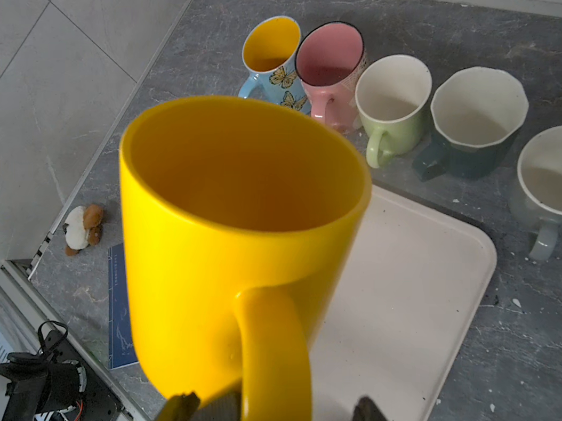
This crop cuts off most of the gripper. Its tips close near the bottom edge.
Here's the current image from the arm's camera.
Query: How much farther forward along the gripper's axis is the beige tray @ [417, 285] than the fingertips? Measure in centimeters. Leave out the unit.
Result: 28.5
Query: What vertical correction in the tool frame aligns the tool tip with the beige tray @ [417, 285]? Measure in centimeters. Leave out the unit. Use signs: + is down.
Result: 18.2
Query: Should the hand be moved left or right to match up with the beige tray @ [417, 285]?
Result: right
